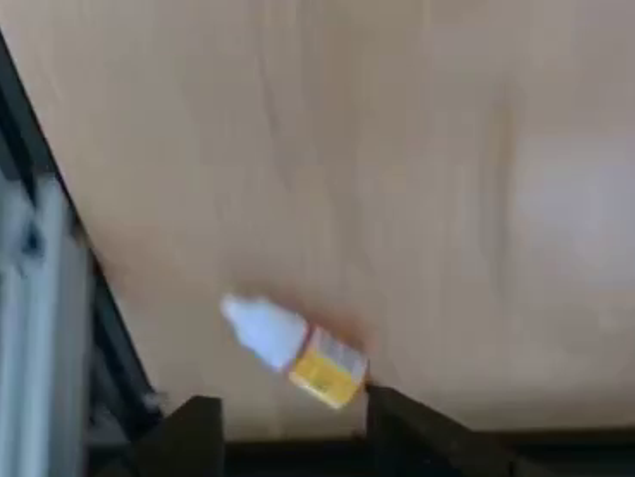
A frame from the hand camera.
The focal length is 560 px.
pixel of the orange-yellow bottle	[296, 359]
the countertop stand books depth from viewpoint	not in view
